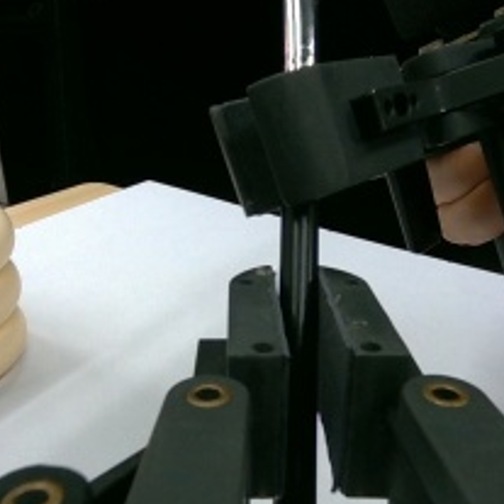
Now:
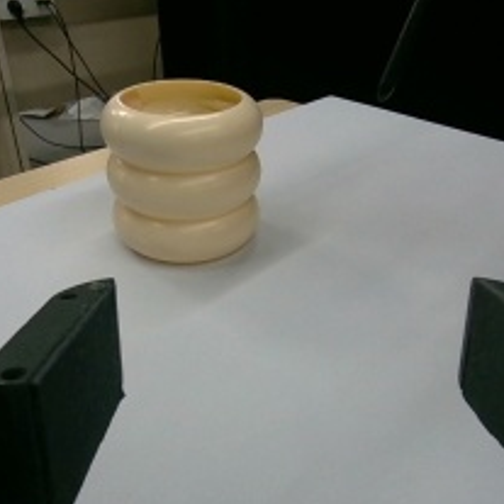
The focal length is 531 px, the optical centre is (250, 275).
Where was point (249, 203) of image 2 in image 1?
[8, 323]
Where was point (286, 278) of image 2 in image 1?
[50, 413]
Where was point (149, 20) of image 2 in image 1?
out of view
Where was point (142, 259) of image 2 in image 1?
out of view
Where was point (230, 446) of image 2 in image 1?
out of view
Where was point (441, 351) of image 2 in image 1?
hidden
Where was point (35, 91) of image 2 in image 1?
out of view
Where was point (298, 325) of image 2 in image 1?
hidden
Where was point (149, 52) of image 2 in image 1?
out of view
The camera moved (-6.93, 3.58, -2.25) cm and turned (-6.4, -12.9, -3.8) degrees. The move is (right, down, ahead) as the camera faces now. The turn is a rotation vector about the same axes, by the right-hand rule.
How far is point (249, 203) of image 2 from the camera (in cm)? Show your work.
Match in image 1: (8, 323)
Lens distortion: small
Corrected for the turn = (8, 323) rotated by (6.4, 12.9, 3.8) degrees = (141, 251)
Parallax in x = 141 - 249 = -108 px
Pixels from centre = 141 - 250 = -109 px
Depth = (focal length * move right - pixels from centre * move ahead) / parallax = (531 * (-6.93) - (-109) * (-2.25)) / (-108) = (-3679.83 - 245.25) / (-108) = -3925.08 / (-108) = 36.3 cm
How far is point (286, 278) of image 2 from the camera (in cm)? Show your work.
Match in image 1: (50, 413)
Lens distortion: small
Corrected for the turn = (50, 413) rotated by (6.4, 12.9, 3.8) degrees = (174, 336)
Parallax in x = 174 - 286 = -112 px
Pixels from centre = 174 - 250 = -76 px
Depth = (focal length * move right - pixels from centre * move ahead) / parallax = (531 * (-6.93) - (-76) * (-2.25)) / (-112) = (-3679.83 - 171) / (-112) = -3850.83 / (-112) = 34.4 cm
